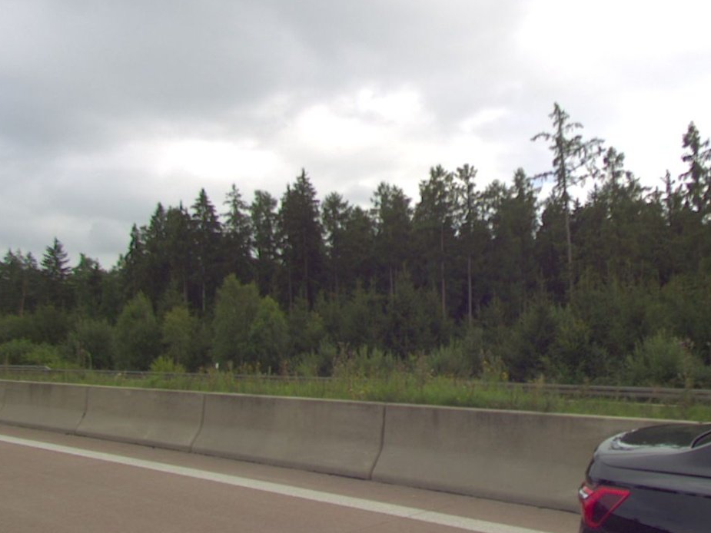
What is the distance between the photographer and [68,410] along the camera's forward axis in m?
13.7

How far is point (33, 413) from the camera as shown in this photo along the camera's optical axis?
1456 centimetres

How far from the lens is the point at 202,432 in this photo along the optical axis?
1068 centimetres

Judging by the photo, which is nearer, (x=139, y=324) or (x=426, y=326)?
(x=426, y=326)

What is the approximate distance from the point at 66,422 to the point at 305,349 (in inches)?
1940

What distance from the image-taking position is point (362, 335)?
2341 inches

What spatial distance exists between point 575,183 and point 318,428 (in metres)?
69.9

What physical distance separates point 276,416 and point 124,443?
344cm

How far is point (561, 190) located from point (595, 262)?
7.84 metres

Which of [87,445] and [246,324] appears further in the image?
[246,324]

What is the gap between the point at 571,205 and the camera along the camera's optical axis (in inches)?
2933

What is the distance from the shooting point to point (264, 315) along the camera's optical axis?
65.3 metres

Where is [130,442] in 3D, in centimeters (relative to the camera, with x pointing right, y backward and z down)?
(-337, -1168, 260)

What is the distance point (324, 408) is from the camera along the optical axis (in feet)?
29.5

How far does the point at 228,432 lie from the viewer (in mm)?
10254

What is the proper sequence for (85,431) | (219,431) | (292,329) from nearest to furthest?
1. (219,431)
2. (85,431)
3. (292,329)

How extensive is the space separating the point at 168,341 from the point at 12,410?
62.5m

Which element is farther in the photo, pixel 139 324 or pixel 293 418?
pixel 139 324

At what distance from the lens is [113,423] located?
1247cm

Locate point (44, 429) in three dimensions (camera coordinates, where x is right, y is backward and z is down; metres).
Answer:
(-5.47, -13.86, 2.84)

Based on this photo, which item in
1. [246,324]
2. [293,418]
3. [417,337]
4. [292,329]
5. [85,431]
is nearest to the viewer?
[293,418]

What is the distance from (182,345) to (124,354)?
7205mm

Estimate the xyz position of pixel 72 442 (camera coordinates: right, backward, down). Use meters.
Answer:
(-4.40, -12.19, 2.70)
